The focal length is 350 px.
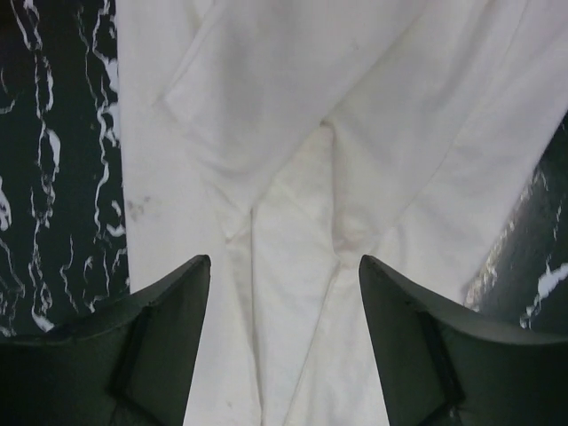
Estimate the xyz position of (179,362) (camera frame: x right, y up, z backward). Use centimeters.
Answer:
(-3.3, -4.5, -10.7)

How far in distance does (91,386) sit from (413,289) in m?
0.083

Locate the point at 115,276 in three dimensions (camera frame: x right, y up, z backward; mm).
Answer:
(-149, -52, -300)

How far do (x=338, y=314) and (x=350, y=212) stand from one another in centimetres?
8.4

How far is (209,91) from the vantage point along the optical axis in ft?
0.738

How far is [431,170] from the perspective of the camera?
0.714 feet

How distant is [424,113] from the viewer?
8.13 inches

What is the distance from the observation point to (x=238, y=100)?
0.223m

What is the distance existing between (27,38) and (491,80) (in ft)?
0.981

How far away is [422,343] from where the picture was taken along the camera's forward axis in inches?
3.20

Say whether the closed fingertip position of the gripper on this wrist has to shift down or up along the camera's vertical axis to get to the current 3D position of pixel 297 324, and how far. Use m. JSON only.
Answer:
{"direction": "down", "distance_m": 0.068}

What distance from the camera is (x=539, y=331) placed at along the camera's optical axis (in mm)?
245

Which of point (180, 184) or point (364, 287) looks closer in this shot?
point (364, 287)

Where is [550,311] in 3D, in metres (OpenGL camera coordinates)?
(0.182, -0.066, -0.238)

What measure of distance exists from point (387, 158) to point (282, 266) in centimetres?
11.0

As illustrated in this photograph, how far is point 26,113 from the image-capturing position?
0.257 m

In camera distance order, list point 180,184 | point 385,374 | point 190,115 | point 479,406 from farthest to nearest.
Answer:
point 180,184 > point 190,115 > point 385,374 > point 479,406

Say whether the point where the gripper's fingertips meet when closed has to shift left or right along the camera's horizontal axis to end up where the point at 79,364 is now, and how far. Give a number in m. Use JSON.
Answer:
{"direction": "left", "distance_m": 0.032}

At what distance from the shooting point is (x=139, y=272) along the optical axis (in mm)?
293

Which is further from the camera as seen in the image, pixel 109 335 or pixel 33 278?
pixel 33 278

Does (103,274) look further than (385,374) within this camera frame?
Yes

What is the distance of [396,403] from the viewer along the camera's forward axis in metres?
0.101

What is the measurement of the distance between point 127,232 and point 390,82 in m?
0.225

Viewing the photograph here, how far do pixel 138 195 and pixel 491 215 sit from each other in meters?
0.249

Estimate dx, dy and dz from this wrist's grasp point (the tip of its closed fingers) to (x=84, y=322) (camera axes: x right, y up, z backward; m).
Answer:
(-0.045, -0.005, 0.070)

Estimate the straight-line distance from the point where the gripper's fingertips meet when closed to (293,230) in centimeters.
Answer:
10.2

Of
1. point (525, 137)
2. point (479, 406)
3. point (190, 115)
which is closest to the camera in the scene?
point (479, 406)
